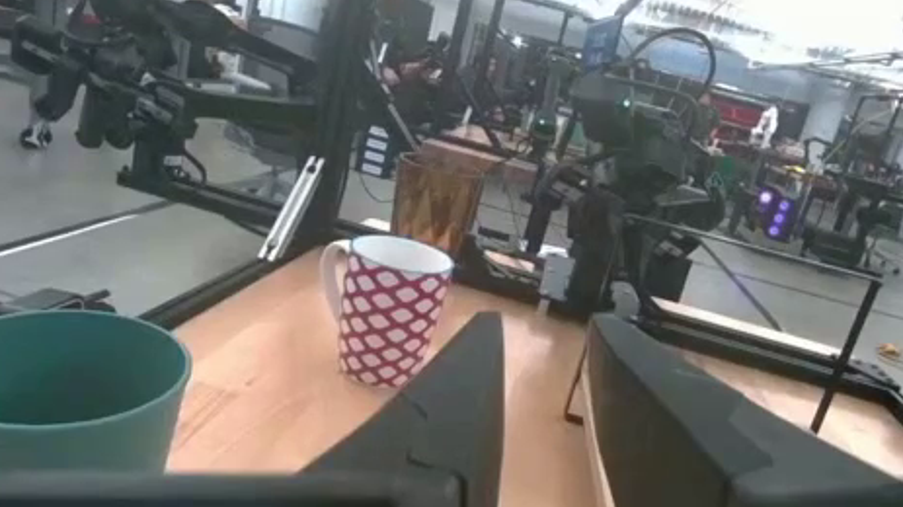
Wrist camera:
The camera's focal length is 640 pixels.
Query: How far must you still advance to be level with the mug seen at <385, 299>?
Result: Approx. 0.341m.
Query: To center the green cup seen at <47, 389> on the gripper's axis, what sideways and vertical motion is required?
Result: Left by 0.193m, down by 0.097m.
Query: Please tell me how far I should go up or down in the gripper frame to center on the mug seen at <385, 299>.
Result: Down by 0.154m.
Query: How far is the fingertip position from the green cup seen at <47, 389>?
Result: Approx. 0.254m.
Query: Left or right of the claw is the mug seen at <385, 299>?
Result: Left.
